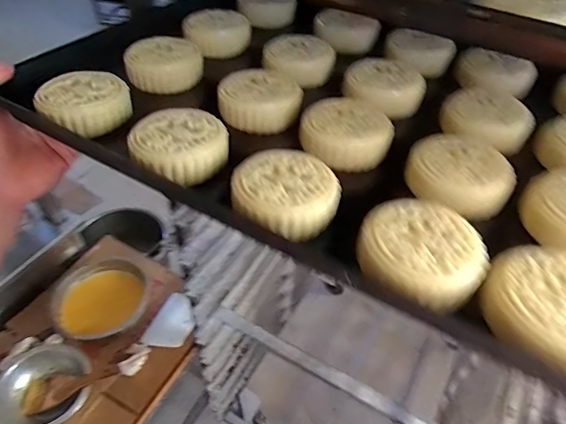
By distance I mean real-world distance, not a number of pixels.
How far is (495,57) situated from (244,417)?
4.062 feet

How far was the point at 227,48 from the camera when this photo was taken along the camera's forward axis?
476 mm

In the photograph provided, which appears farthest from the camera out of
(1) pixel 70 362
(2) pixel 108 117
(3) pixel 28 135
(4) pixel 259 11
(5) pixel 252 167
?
(1) pixel 70 362

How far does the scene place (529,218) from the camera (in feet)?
1.002

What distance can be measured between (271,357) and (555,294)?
1272 mm

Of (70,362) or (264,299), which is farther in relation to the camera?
(264,299)

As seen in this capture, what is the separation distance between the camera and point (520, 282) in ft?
0.797

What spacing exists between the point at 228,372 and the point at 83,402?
0.377 metres

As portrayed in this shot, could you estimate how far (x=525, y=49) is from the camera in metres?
0.296

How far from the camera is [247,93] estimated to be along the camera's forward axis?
0.372m

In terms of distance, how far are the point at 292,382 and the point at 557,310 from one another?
1285 millimetres

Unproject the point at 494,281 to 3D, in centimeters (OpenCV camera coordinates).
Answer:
(11.9, 3.9, 24.9)

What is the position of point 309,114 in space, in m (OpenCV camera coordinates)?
(0.022, -0.081, 0.365)

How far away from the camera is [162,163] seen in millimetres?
304

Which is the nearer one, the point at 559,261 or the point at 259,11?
the point at 559,261

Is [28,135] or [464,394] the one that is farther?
[464,394]

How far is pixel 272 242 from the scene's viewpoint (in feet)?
0.931

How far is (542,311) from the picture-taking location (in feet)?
0.755

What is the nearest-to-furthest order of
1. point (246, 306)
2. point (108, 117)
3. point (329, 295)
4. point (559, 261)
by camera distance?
point (559, 261), point (108, 117), point (246, 306), point (329, 295)

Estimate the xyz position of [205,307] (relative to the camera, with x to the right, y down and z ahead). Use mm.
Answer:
(-162, 200, 925)

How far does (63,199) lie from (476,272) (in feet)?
6.862

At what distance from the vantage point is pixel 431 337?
65.40 inches

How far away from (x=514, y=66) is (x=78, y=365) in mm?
997
